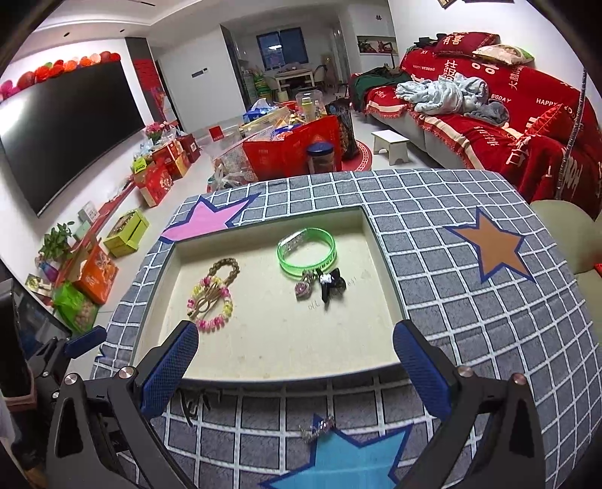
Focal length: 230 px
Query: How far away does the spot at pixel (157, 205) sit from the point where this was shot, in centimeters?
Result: 191.7 centimeters.
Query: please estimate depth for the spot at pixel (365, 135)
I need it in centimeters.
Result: 202.4 centimeters.
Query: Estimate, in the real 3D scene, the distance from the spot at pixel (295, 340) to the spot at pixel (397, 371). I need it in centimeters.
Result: 10.5 centimeters.
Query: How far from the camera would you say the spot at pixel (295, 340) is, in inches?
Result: 8.7 inches.
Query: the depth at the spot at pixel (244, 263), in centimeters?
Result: 31.1 centimeters.
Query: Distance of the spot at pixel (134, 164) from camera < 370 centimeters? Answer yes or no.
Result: Yes.
